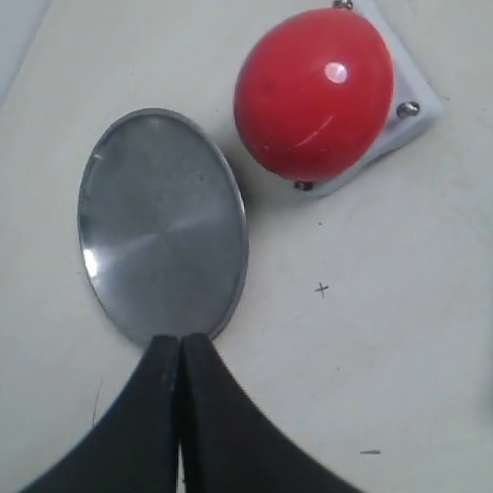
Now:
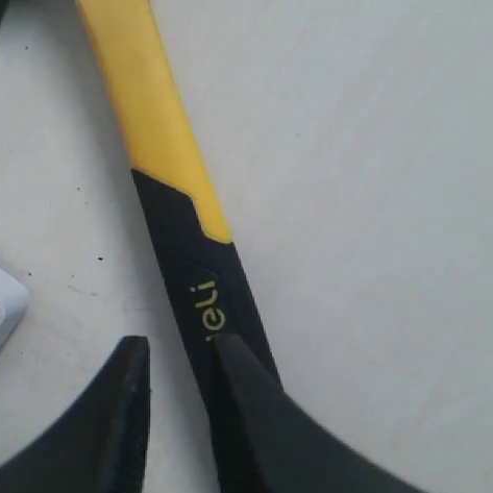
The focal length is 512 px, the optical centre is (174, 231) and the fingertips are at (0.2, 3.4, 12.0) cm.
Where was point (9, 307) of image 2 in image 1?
[427, 114]
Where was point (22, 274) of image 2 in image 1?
[443, 97]
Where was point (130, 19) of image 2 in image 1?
out of view
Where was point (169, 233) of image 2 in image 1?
out of view
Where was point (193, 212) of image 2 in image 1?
out of view
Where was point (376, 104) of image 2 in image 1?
out of view
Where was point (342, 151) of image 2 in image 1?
out of view
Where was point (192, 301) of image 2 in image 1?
out of view
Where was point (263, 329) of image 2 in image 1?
out of view
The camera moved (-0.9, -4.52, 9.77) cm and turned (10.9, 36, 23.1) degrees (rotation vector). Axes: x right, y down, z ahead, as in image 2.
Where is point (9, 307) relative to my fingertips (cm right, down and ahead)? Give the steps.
Same point in image 1: (427, 114)
Lens distortion: small
With the camera's turn undone = (427, 114) rotated by (-10.9, -36, -23.1) degrees = (51, 200)
Disparity in y = 200 - 307 = -107 px
Pixels from centre = 200 - 231 = -31 px
Depth = (focal length * move down - pixels from centre * move ahead) / disparity = (512 * (-4.52) - (-31) * 9.77) / (-107) = (-2314.24 - (-302.87)) / (-107) = -2011.37 / (-107) = 18.8 cm
Right of the camera = (x - centre x) * depth / focal length = (9 - 174) * 18.8 / 512 = -6.1 cm
Down from the camera = (y - centre y) * depth / focal length = (307 - 231) * 18.8 / 512 = 2.8 cm
From the fingertips = (right, down, depth) - fingertips = (-6.1, 2.8, 18.8) - (0.2, 3.4, 12.0) = (-6.3, -0.6, 6.8) cm
If I closed now, would that point be between the fingertips? no
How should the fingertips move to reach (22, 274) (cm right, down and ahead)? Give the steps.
Same point in image 1: (443, 97)
Lens distortion: small
With the camera's turn undone = (443, 97) rotated by (-10.9, -36, -23.1) degrees = (58, 183)
Disparity in y = 183 - 274 = -91 px
Pixels from centre = 183 - 231 = -48 px
Depth = (focal length * move down - pixels from centre * move ahead) / disparity = (512 * (-4.52) - (-48) * 9.77) / (-91) = (-2314.24 - (-468.96)) / (-91) = -1845.28 / (-91) = 20.3 cm
Right of the camera = (x - centre x) * depth / focal length = (22 - 174) * 20.3 / 512 = -6.0 cm
Down from the camera = (y - centre y) * depth / focal length = (274 - 231) * 20.3 / 512 = 1.7 cm
From the fingertips = (right, down, depth) - fingertips = (-6.0, 1.7, 20.3) - (0.2, 3.4, 12.0) = (-6.2, -1.7, 8.3) cm
If I closed now, would that point be between the fingertips? no
